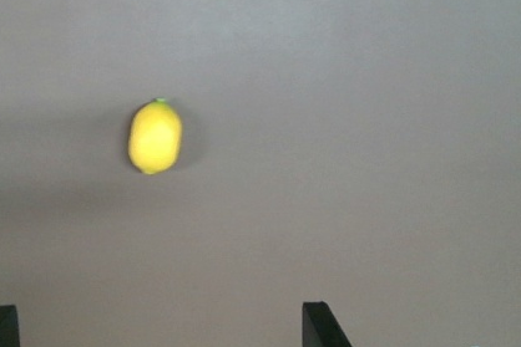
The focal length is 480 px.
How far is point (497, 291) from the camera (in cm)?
69.0
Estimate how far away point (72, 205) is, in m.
0.629
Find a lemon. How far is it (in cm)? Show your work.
Position in the image: (156, 132)
Edge pixels: (151, 172), (159, 98)
Size in the image = √((159 − 151)² + (172 − 98)²) = 74 px
Real size ≈ 9.0 cm
Depth = focal length × real size ÷ size in the image = 480 × 9.0 ÷ 74 = 58.4 cm
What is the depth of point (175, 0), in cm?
59.2
